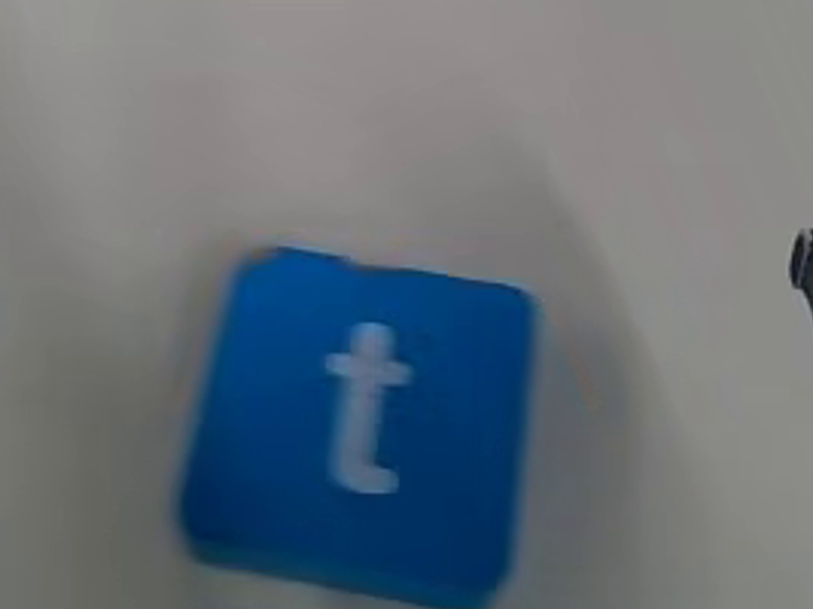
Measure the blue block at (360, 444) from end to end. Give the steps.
True size ≈ 3.5 cm
Edge pixels: (336, 586), (390, 268)
Size in pixels = √((390 − 336)² + (586 − 268)²) = 323 px
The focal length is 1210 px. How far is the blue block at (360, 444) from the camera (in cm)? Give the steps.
Depth = focal length × true size / size in pixels = 1210 × 3.5 / 323 = 13.1 cm
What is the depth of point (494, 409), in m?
0.126
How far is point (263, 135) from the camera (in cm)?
15.7
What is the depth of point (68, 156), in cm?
15.5
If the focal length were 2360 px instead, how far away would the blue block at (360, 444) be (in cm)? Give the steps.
Depth = focal length × true size / size in pixels = 2360 × 3.5 / 323 = 25.6 cm
